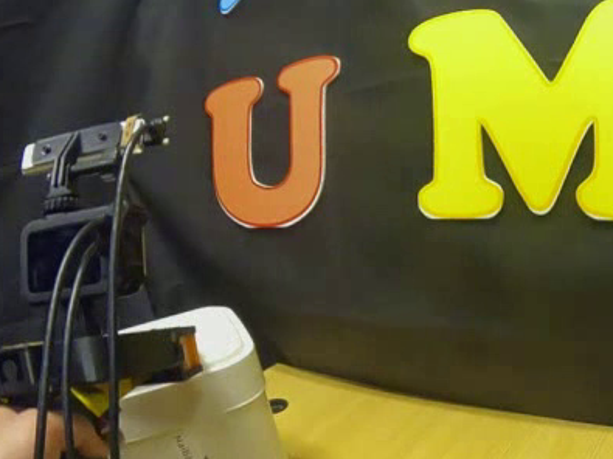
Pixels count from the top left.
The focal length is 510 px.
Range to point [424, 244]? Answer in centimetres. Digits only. 65.7
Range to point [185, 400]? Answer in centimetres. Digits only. 40.2
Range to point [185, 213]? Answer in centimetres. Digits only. 101.8
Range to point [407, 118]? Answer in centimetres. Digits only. 65.1
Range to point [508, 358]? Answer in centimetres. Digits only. 61.7
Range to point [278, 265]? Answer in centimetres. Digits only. 85.5
